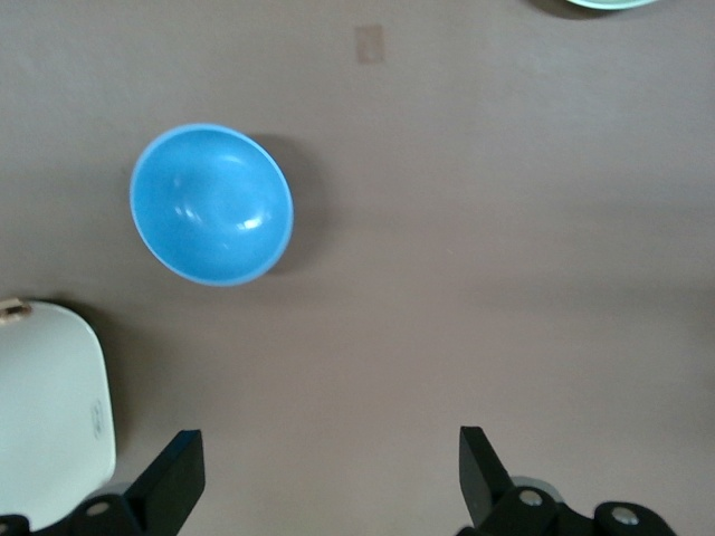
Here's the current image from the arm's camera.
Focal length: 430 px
is the blue bowl at pixel (211, 204) behind the spot at pixel (230, 366) depth-wise
Return a boolean.
Answer: False
How much distance separates the camera from the spot at pixel (663, 229)? No need to be exact. Write numbers in words.
Answer: Seventeen inches.
depth check: the spot at pixel (364, 398) vs the spot at pixel (36, 56), which is farther
Answer: The spot at pixel (364, 398).
What depth does the camera see the spot at pixel (616, 118) at? No need to be exact. Write numbers in words.
Answer: Fifteen inches.
Measure the spot at pixel (663, 229) to the spot at pixel (616, 118), straight line. No need to be exact. Write numbers in words.
Answer: Five inches.
Give me the range from the camera to the spot at pixel (221, 24). No need to be exact. Write numbers in words.
Answer: Fourteen inches.
What is the Euclidean distance between the spot at pixel (230, 366) and the blue bowl at pixel (211, 204)? No need to be exact. Write numbers in words.
Answer: Seven inches.
Estimate the camera's range to the spot at pixel (664, 79). No need to be exact. Write numbers in words.
Answer: Fifteen inches.
